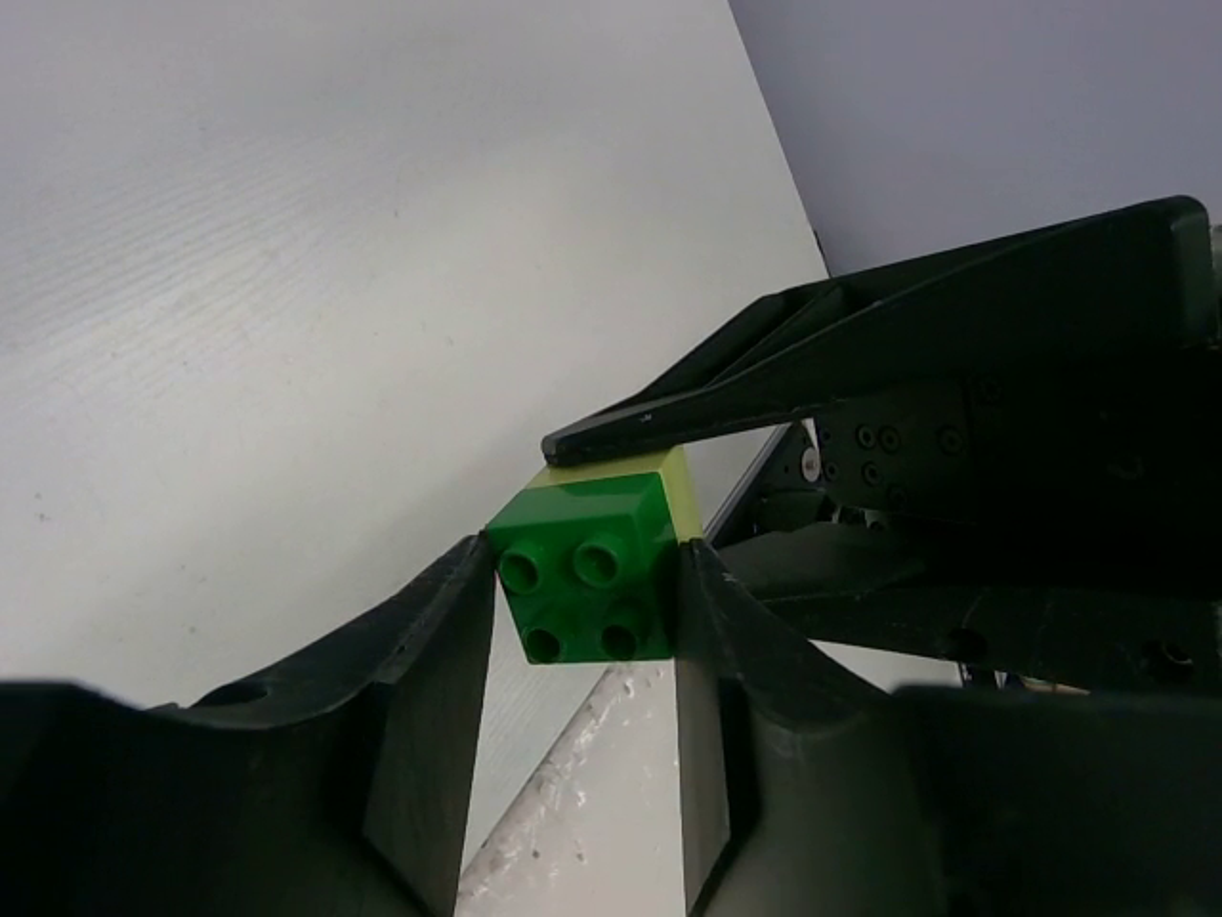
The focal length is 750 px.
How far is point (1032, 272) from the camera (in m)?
0.12
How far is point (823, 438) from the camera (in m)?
0.20
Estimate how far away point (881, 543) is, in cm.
17.6
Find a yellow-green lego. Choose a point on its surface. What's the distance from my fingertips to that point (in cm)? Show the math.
Where the fingertips would meet: pixel (575, 555), depth: about 14.9 cm
Yellow-green lego: pixel (587, 539), depth: about 13.7 cm
Ahead = object depth - fingertip depth = 13.7 - 14.9 = -1.2 cm
Right of the fingertips: about 0.3 cm
Down from the fingertips: about -0.4 cm
Straight-line distance = sqrt(ahead^2 + right^2 + down^2) = sqrt((-1.2)^2 + 0.3^2 + (-0.4)^2) = 1.3 cm
